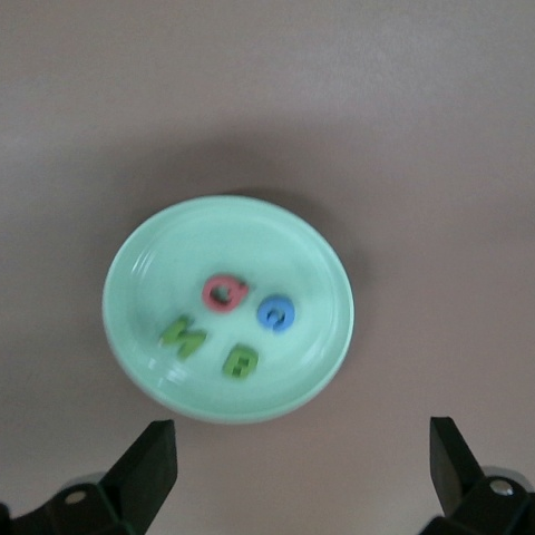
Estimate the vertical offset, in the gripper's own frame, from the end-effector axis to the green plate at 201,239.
Up 6.2 cm

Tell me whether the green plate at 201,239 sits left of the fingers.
Yes

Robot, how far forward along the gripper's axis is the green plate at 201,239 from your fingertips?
19.1 cm

